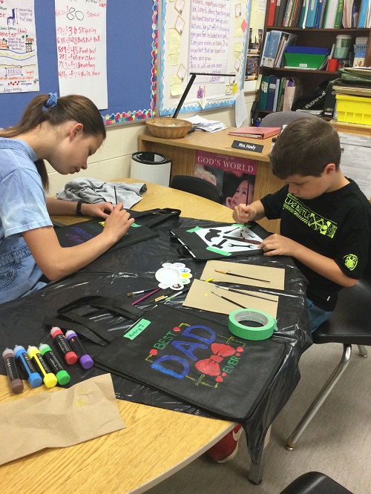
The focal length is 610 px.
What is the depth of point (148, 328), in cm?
146.5
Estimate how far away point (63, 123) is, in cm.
177.6
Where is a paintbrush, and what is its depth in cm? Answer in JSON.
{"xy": [245, 293], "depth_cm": 163.2}
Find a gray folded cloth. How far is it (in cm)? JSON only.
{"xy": [102, 191], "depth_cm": 238.9}
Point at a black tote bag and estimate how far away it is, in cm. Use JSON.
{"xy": [195, 361], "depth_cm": 136.7}
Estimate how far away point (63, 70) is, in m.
2.601
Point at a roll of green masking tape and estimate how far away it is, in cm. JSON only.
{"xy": [249, 329], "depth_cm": 142.5}
